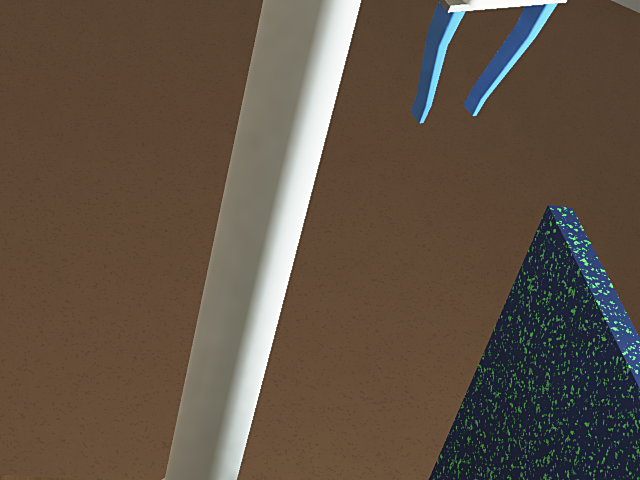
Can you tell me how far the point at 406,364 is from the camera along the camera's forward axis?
246.7 centimetres

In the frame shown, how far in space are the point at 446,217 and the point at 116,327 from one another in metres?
0.761

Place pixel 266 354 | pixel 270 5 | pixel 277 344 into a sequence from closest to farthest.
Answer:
pixel 270 5
pixel 266 354
pixel 277 344

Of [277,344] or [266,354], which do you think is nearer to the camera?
[266,354]

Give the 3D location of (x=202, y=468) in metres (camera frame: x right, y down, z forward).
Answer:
(-0.073, 0.141, 0.958)

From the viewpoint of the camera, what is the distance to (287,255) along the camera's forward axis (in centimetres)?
83.8

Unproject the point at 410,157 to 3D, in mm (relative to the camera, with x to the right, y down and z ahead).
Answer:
(174, -159, 2992)

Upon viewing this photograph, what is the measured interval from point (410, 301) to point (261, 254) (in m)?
1.792

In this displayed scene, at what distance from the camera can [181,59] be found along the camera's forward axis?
3057mm

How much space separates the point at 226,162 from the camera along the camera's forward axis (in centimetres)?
280.0

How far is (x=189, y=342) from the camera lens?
7.758 feet

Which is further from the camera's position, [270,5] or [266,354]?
[266,354]

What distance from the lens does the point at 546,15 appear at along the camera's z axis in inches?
45.01

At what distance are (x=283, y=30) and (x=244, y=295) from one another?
7.01 inches

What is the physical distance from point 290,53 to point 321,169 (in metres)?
2.133

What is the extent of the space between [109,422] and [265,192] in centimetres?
143.3

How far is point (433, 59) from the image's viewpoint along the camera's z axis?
1116mm

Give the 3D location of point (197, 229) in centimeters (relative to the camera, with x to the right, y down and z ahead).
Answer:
(-20.6, -1.8, 260.9)

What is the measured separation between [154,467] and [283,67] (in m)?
1.456

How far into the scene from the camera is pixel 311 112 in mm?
763

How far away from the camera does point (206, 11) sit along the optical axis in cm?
324.9

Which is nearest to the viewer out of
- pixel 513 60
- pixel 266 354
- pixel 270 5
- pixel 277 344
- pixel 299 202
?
pixel 270 5
